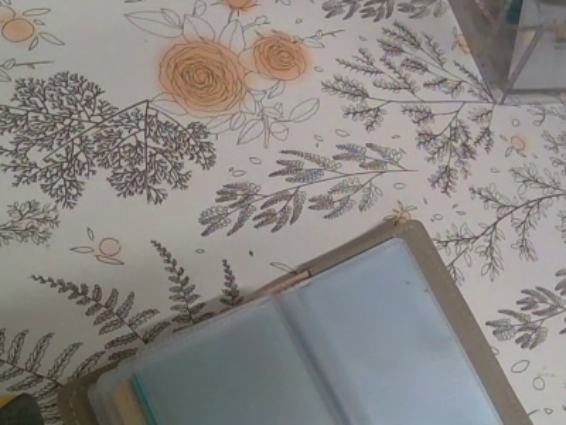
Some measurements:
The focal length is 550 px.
Q1. Estimate the camera's range to the card holder @ (309, 401). In millimeters, please.
A1. 194 mm.

Q2. distance from camera to the spot at (120, 214)? In millimeters, please.
A2. 212 mm.

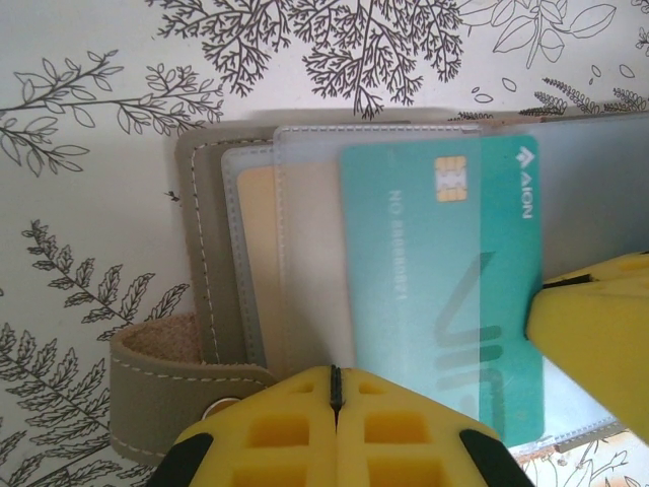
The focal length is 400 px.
Q3. Estimate the camera's range to the card holder @ (203, 233). In millimeters, please.
A3. 91 mm.

Q4. distance from camera to the spot at (326, 67)? In millimeters, please.
A4. 99 mm.

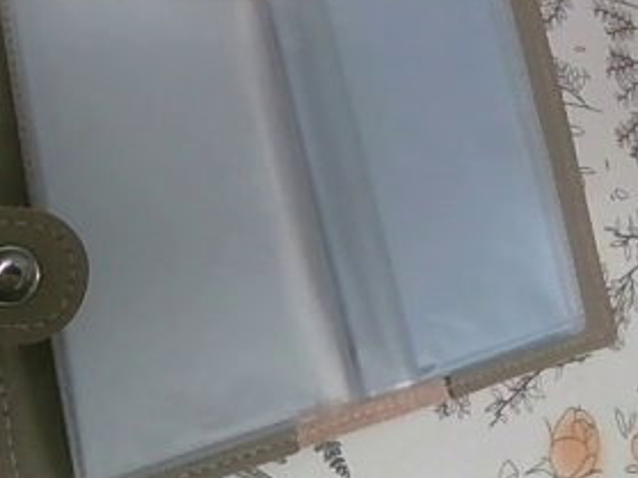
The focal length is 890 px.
Q5. Estimate the camera's range to the spot at (254, 442). In millimeters, please.
A5. 177 mm.

Q6. distance from camera to the card holder @ (268, 234)? In millimeters, please.
A6. 186 mm.

